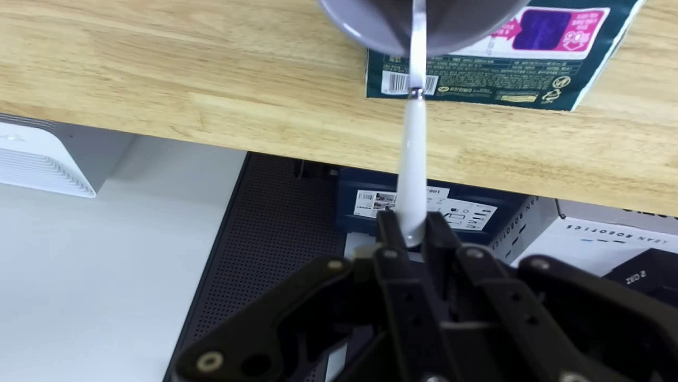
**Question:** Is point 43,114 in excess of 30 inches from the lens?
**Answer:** no

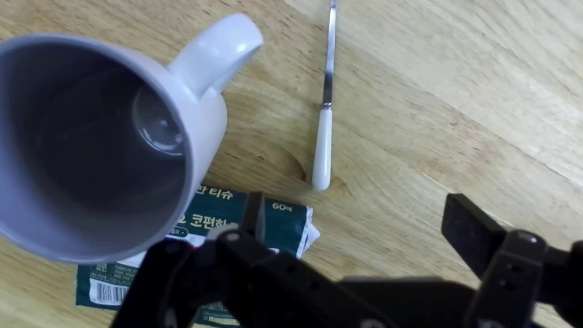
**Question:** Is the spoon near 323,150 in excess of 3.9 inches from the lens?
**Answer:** yes

